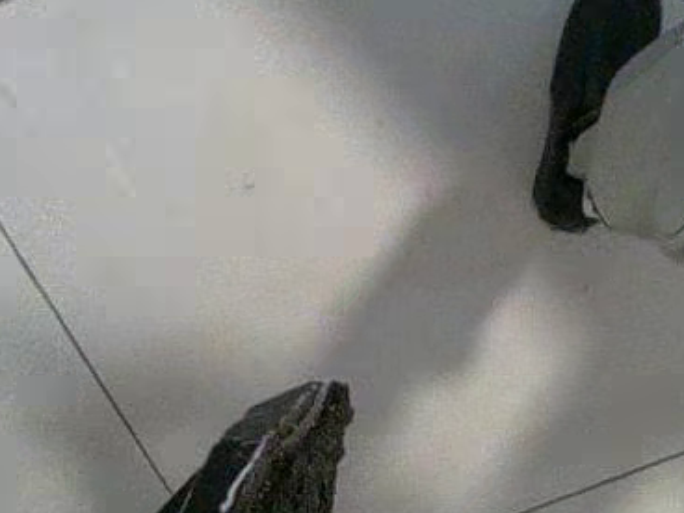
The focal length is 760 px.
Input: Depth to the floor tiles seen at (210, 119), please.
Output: About 607 mm
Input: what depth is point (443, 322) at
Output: About 614 mm
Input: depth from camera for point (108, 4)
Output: About 599 mm
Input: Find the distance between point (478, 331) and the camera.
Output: About 611 mm
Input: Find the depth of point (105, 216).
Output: About 636 mm
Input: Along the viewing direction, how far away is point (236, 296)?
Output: About 636 mm
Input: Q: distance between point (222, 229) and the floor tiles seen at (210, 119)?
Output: About 86 mm
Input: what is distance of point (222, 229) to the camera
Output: About 625 mm
